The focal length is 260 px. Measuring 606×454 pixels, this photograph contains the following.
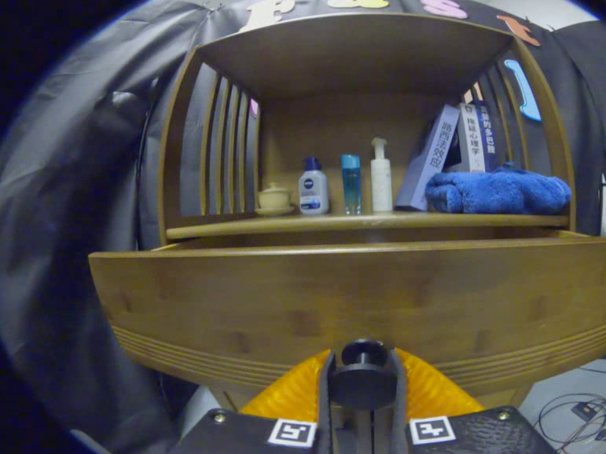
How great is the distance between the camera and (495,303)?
0.114 meters

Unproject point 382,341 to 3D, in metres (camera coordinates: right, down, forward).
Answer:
(0.045, 0.078, 0.133)

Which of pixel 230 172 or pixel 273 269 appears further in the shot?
pixel 230 172

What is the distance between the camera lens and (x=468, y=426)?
42 millimetres

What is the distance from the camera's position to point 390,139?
579mm

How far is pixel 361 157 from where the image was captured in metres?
0.598

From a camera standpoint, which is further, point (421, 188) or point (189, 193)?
point (189, 193)

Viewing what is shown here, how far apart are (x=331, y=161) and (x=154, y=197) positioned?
1.657 feet

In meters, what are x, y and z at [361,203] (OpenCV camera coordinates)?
(0.125, -0.062, 0.553)

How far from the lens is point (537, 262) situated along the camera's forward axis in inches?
4.16

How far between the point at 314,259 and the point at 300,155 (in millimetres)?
541

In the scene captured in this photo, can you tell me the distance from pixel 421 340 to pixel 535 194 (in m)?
0.239

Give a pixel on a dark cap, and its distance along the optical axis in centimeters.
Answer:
(311,163), 54.3 centimeters

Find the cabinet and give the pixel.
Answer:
[366, 49]

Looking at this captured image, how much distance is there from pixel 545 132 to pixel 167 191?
0.537 metres

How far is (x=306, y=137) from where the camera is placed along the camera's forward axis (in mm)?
628

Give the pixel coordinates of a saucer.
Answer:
[275, 210]

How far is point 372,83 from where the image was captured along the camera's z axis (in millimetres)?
525

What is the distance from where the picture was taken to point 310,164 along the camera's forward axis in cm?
54.4

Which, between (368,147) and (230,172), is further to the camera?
(368,147)

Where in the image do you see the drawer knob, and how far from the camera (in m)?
(362,371), 0.104 m
